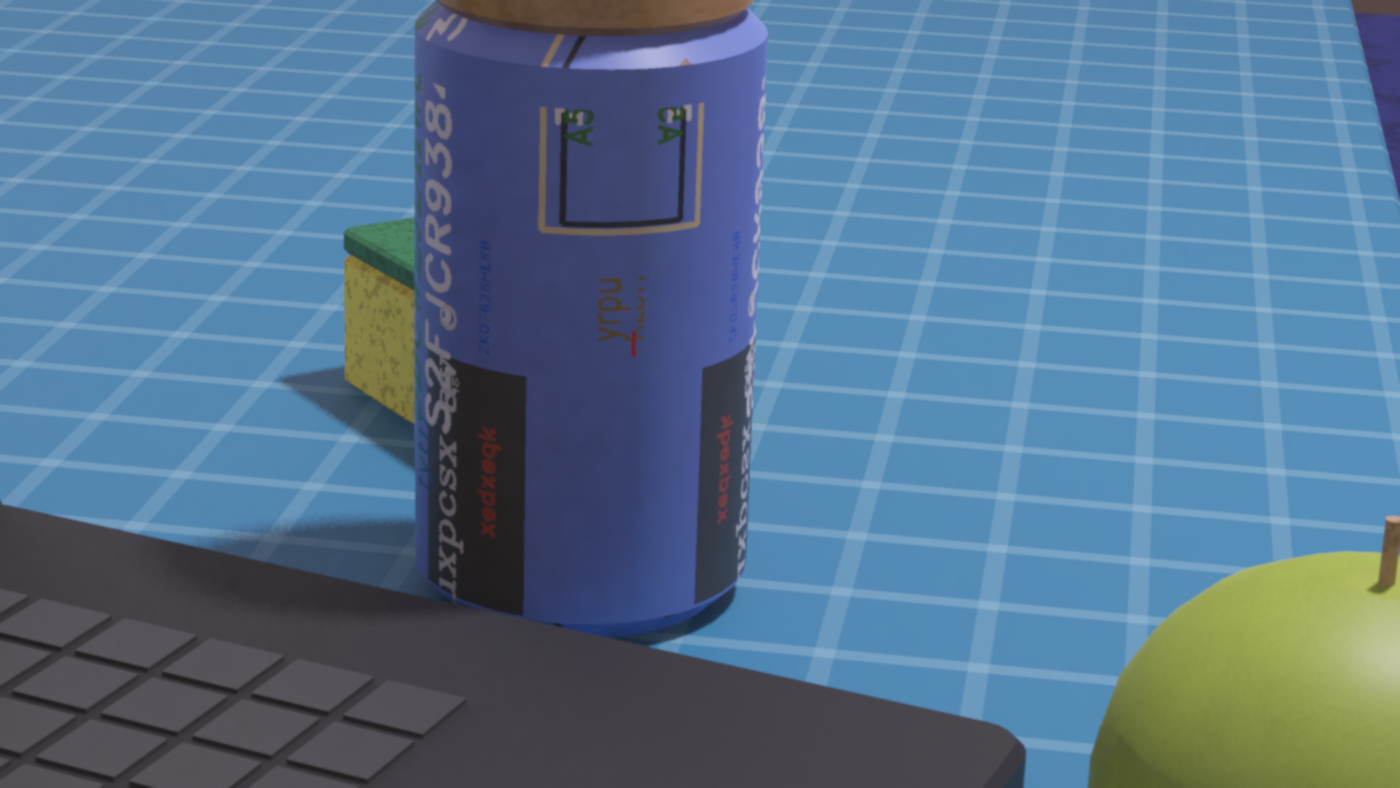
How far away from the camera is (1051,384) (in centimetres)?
73.1

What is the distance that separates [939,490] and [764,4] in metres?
0.499

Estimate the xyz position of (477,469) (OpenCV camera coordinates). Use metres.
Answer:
(-0.043, 0.015, 0.568)

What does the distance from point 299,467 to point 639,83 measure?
0.165m

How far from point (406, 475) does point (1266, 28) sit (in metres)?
0.561

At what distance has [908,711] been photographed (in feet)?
1.732

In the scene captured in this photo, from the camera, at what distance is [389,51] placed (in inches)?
40.82

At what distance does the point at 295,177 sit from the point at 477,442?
33.4cm

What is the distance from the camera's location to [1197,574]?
0.621 meters

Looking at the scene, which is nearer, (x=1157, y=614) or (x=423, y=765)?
(x=423, y=765)

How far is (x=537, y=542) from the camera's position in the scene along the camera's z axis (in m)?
0.568

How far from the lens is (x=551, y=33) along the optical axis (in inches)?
21.17

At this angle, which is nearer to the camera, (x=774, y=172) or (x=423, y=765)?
(x=423, y=765)

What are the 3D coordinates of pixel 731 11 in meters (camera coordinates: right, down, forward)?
(0.006, -0.072, 0.549)

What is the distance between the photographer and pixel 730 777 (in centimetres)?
50.2

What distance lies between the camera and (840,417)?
704mm

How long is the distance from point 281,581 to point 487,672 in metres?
0.057

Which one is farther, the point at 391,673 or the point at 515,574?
the point at 515,574

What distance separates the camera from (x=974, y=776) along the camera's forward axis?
0.505 m

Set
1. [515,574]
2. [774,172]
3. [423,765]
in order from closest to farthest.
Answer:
[423,765] < [515,574] < [774,172]

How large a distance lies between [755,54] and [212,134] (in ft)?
1.331

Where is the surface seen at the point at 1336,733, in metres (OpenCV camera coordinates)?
(0.089, 0.047, 0.408)

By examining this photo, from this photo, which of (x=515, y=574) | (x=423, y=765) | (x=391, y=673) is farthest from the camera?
(x=515, y=574)
